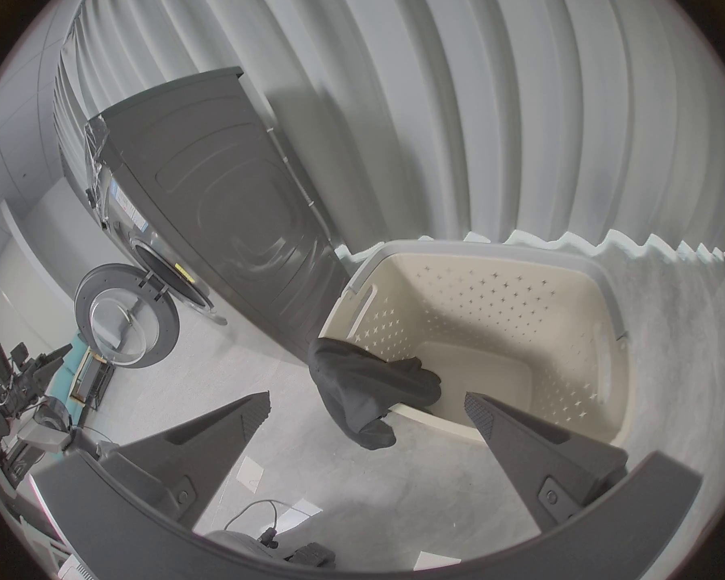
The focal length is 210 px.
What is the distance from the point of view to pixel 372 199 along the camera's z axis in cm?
73.9

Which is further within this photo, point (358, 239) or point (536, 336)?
point (358, 239)

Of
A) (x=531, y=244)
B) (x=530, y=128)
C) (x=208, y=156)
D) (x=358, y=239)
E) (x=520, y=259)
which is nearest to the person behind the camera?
(x=520, y=259)

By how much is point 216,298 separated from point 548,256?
0.64 m

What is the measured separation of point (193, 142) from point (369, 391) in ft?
1.81

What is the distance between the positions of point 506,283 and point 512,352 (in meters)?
0.24

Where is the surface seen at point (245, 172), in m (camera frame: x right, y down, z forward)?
(-0.281, -0.281, 0.421)

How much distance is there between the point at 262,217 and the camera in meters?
0.48

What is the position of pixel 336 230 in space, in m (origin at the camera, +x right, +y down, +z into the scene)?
(-0.112, -0.263, 0.894)

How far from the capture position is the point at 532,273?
27.1 cm

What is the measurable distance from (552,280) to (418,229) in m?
0.65

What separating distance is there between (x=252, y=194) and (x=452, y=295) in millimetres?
515

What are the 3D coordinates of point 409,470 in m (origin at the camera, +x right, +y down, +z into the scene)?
(0.110, 0.430, 0.394)

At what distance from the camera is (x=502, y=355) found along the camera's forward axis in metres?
0.47

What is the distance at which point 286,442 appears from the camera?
539 mm

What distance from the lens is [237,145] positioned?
0.39 meters

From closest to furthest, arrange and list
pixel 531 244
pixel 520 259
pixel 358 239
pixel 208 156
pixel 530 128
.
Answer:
1. pixel 520 259
2. pixel 208 156
3. pixel 530 128
4. pixel 531 244
5. pixel 358 239

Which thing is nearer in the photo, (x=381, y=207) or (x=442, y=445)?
(x=442, y=445)

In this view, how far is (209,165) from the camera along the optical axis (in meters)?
0.34

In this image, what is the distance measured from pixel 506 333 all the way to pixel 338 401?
39.2cm

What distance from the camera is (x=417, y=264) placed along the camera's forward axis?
391mm

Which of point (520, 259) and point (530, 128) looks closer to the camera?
point (520, 259)

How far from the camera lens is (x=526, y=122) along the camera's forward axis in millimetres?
402
